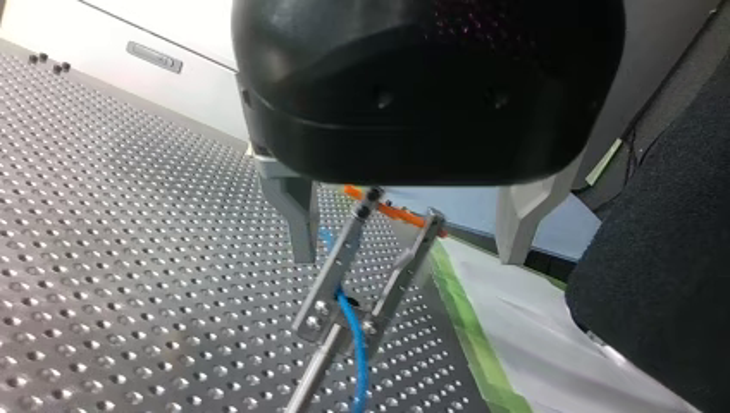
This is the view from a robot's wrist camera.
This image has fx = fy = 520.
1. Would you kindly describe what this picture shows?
A black robot gripper with grey fingers is above a dimpled metal surface, near a two-pronged metal piece with a bright blue cord-like strand and an orange stick across its end.
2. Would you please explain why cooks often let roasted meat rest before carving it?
Resting helps the meat hold on to its juices, so less is lost when it is carved.
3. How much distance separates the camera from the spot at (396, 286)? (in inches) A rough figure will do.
~7 inches.
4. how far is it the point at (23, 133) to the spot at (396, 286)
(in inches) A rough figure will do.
~18 inches.
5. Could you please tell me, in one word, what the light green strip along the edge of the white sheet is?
Tape
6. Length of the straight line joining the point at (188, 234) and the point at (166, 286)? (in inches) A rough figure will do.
~4 inches.
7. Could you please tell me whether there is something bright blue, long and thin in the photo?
Yes, a long, thin, bright blue strand runs alongside the metal piece.
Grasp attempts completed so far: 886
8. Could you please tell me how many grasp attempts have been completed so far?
So far, 886 grasp attempts have been completed.
